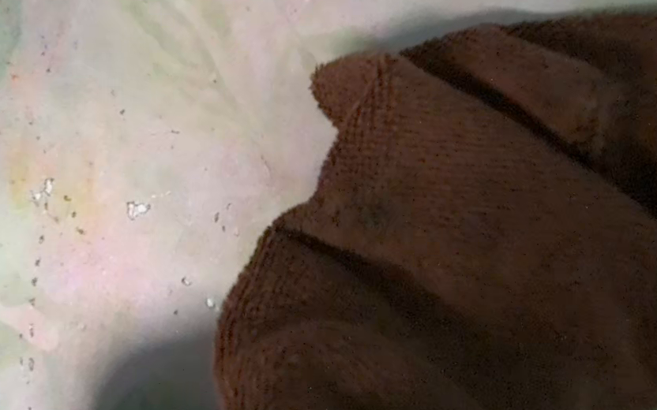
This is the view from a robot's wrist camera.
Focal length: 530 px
- the point at (x=23, y=267) depth (from camera): 15.1 cm
- depth to the point at (x=170, y=5): 13.7 cm
- the point at (x=459, y=38) distance from viewpoint: 11.4 cm
